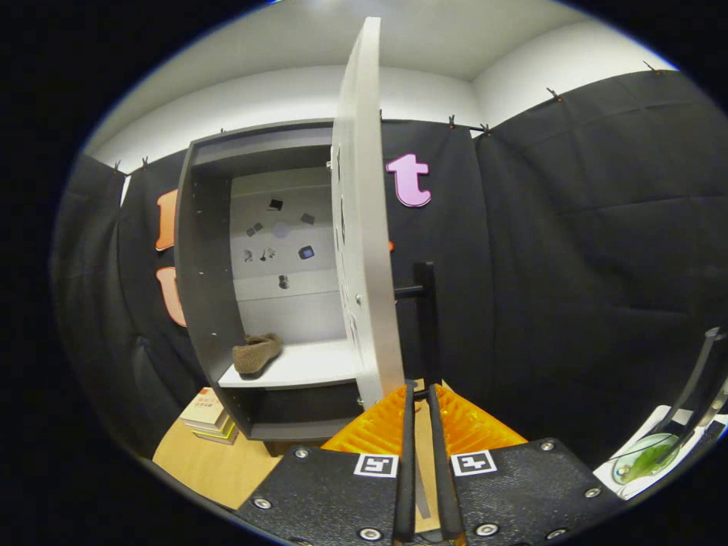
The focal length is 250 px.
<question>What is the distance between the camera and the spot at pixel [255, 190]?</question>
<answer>~725 mm</answer>
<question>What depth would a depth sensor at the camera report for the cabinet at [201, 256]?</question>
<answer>~513 mm</answer>
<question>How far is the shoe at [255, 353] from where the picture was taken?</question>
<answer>~495 mm</answer>
